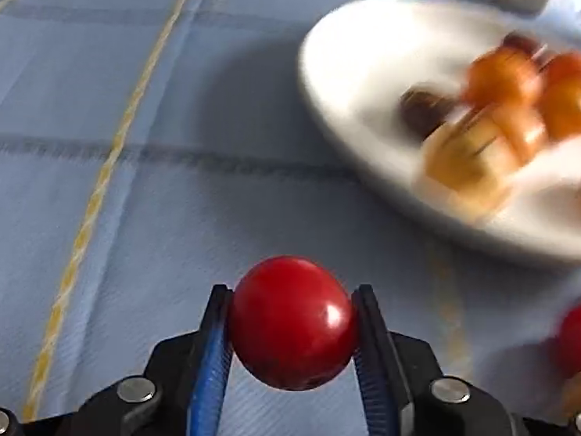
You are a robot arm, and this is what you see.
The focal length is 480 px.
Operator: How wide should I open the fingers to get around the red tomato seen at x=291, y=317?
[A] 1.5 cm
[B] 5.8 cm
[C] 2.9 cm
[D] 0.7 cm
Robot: [C] 2.9 cm
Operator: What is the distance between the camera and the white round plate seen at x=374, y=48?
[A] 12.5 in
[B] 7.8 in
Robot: [A] 12.5 in
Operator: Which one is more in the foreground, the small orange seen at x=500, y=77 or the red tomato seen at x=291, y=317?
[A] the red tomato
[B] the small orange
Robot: [A] the red tomato
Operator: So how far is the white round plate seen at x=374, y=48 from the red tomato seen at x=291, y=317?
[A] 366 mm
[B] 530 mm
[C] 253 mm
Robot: [C] 253 mm
